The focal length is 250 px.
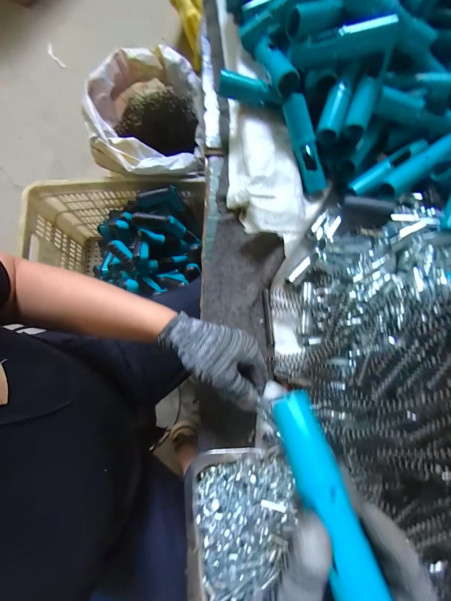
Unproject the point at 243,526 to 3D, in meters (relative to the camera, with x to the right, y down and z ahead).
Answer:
(0.020, 0.249, 0.276)

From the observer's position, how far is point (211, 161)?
1.339 ft

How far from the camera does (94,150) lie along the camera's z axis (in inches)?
26.31

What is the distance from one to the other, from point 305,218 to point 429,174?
17.2 centimetres

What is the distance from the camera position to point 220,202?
0.382 metres

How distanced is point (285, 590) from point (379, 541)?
0.062 metres

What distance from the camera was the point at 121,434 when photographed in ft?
1.042

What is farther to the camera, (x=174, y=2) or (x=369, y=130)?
(x=174, y=2)

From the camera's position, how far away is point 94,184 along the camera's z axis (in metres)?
0.707

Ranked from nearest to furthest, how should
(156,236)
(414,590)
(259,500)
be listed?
(414,590) → (259,500) → (156,236)

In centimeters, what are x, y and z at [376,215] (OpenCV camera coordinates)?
(20.5, -11.6, 34.1)

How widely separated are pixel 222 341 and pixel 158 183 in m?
0.598

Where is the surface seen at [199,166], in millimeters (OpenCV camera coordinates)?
(-73, -375, 701)

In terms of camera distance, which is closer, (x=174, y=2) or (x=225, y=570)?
(x=225, y=570)

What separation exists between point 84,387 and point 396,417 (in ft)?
1.084

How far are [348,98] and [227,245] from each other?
0.254 meters

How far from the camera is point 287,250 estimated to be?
13.60 inches

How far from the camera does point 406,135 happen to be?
0.359 meters

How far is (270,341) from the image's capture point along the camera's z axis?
34.5 cm

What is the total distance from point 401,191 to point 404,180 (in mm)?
14

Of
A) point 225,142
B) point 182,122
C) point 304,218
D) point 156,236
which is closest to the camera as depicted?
point 304,218

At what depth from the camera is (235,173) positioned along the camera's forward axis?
0.378m

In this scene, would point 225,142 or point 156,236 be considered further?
point 156,236
